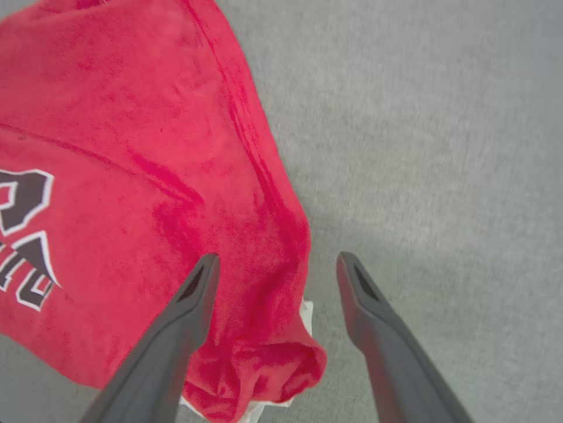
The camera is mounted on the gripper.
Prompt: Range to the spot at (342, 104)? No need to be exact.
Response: 18 centimeters

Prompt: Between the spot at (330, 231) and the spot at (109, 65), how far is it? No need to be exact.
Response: 17 centimeters

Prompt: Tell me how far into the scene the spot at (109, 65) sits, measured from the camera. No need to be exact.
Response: 17 centimeters

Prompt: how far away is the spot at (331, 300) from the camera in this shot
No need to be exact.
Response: 16 centimeters

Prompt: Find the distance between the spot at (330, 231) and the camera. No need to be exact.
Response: 17 centimeters

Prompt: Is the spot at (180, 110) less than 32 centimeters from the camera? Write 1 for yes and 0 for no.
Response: 1

